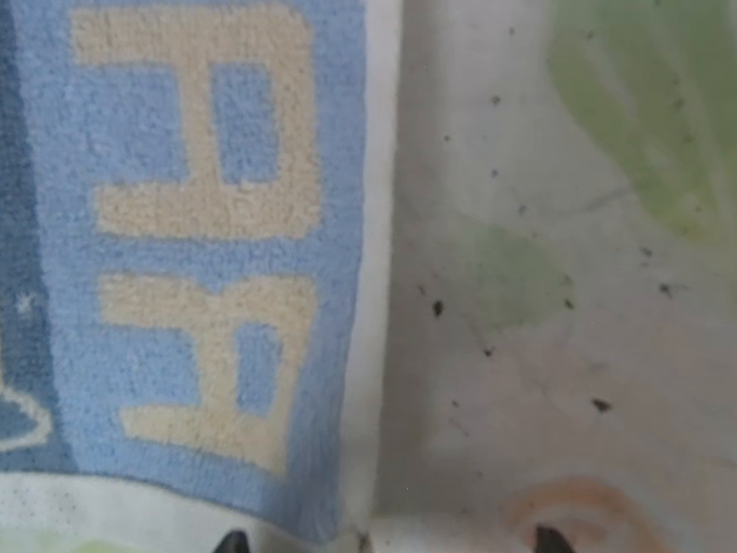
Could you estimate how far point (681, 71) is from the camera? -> The depth is 3.2 inches.
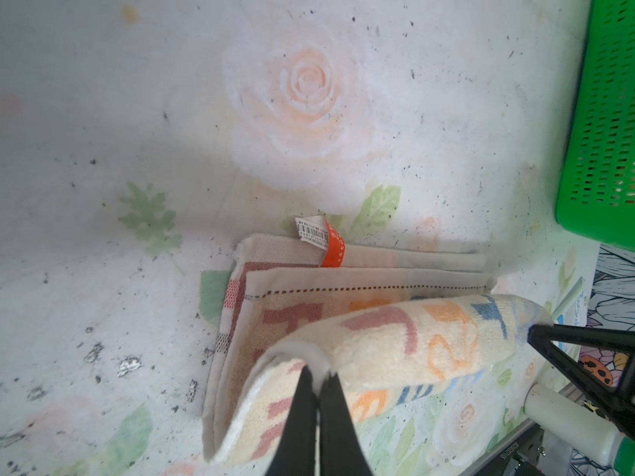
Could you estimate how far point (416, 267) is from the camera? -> The depth is 8.9 inches.
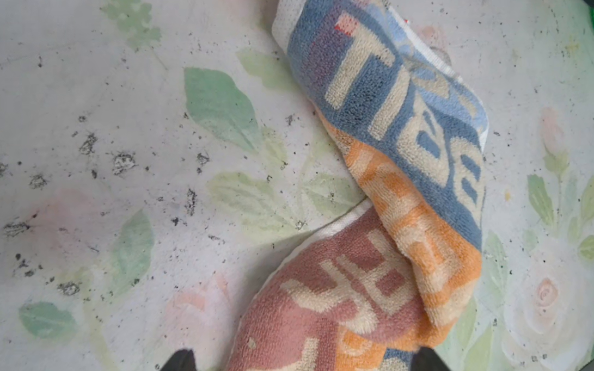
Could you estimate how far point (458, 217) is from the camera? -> The depth is 7.8 inches.
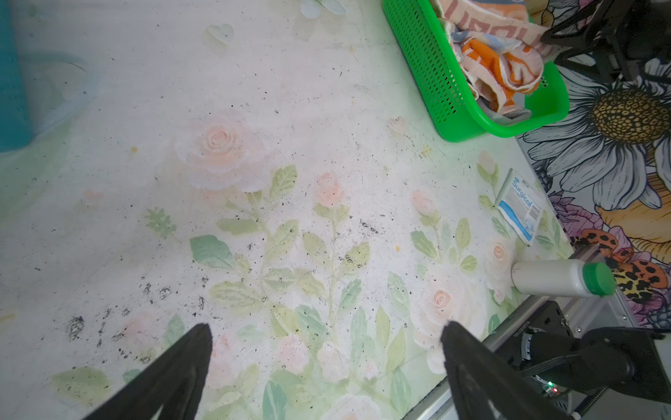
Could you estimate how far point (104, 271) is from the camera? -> The depth is 8.9 inches.
